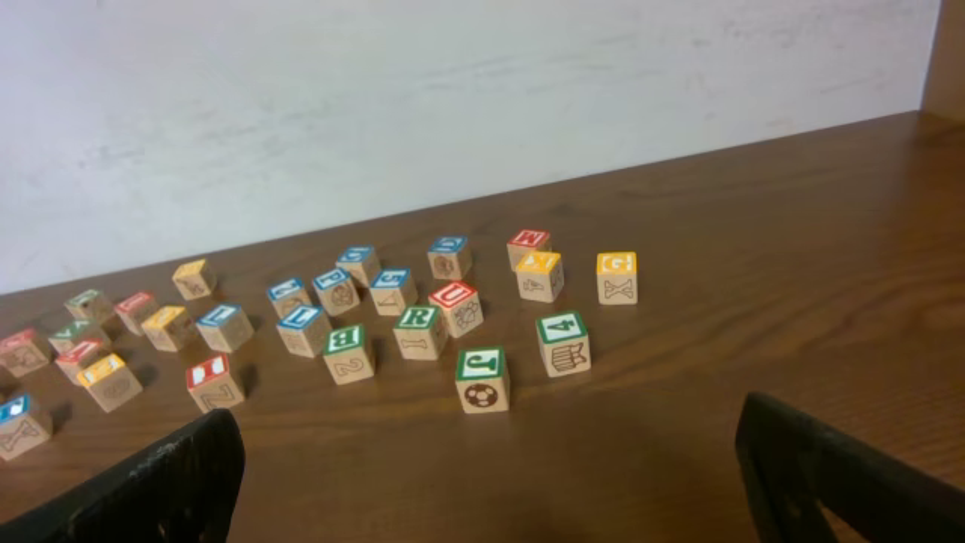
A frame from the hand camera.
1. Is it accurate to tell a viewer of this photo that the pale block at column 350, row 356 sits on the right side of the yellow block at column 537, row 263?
No
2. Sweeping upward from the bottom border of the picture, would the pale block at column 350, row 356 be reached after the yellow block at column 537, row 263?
No
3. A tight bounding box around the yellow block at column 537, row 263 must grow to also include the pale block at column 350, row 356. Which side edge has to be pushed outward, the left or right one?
Left
